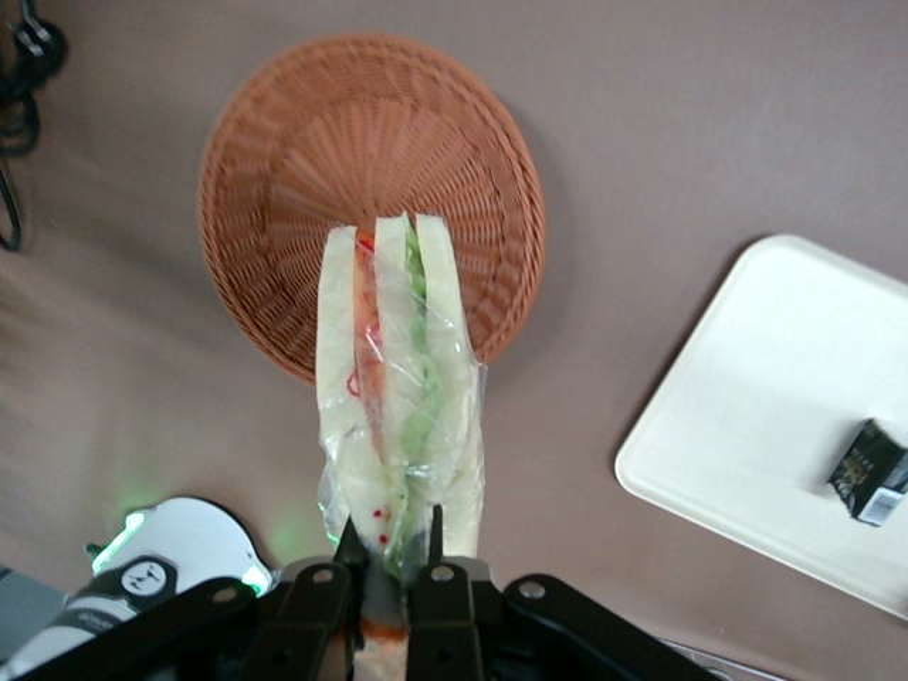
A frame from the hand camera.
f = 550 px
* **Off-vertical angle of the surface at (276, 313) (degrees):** 30 deg
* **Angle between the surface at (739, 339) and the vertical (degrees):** 86 deg
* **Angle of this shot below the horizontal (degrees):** 68 deg
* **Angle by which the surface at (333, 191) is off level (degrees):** 1 deg
